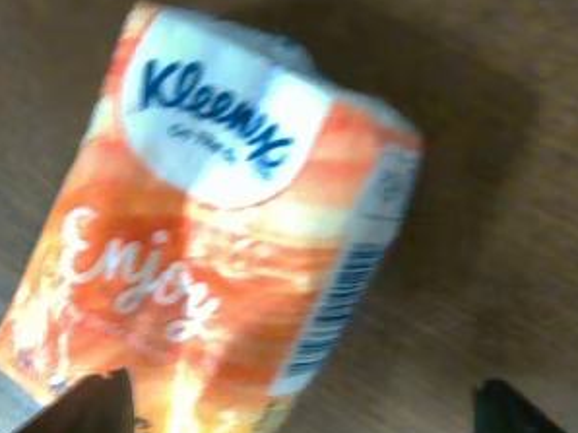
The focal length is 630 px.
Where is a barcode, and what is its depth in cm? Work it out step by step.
Location: (357, 266)
Endpoints: (297, 376), (370, 245)
Apparent size = √((370 - 297)² + (376 - 245)²) = 150 px
True size ≈ 2.5 cm
Distance = focal length × true size / apparent size = 630 × 2.5 / 150 = 10.5 cm
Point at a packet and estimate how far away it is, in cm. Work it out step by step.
Location: (224, 222)
Endpoints: (62, 184), (336, 337)
Apparent size = √((336 - 62)² + (337 - 184)²) = 314 px
True size ≈ 5.4 cm
Distance = focal length × true size / apparent size = 630 × 5.4 / 314 = 10.8 cm
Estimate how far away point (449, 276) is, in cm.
11.2
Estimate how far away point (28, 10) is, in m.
0.147
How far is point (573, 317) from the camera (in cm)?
10.4
